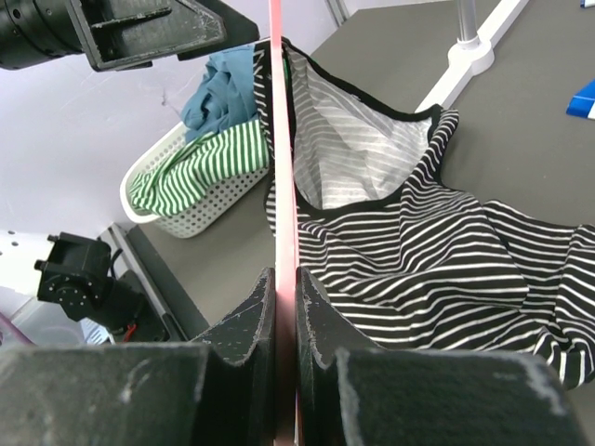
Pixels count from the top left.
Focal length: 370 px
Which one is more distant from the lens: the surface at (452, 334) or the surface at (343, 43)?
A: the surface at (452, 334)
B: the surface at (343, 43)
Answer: B
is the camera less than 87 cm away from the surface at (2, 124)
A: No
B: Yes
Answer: B
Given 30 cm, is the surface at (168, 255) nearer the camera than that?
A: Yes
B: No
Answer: B
